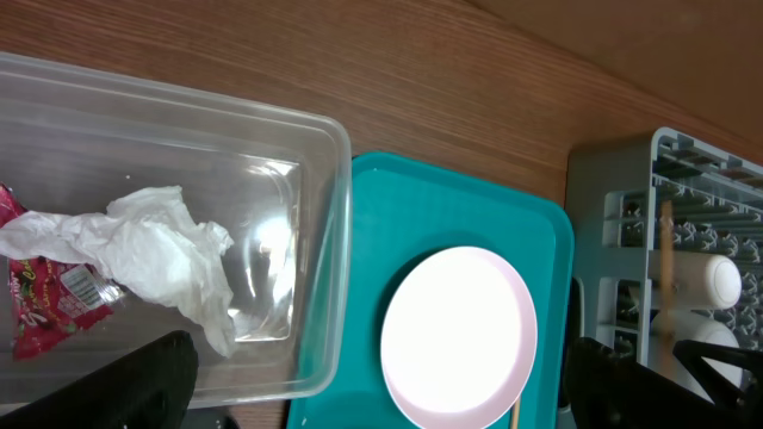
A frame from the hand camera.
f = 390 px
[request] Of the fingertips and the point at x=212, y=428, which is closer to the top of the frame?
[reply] the fingertips
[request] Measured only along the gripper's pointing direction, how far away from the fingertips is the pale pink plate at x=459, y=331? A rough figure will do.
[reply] ~24 cm
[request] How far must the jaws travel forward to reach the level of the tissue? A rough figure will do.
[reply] ~15 cm
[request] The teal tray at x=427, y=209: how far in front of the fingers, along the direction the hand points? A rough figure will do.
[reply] ~30 cm
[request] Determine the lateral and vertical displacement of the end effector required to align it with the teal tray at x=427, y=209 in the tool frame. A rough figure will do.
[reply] 5 cm right / 10 cm down
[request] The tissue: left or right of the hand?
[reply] left
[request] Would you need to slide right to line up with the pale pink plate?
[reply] yes
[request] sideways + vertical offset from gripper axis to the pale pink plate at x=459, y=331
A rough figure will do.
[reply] 8 cm right / 22 cm down
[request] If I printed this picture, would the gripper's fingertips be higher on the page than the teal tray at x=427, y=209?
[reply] no
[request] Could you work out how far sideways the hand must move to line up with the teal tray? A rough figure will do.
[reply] 5 cm right
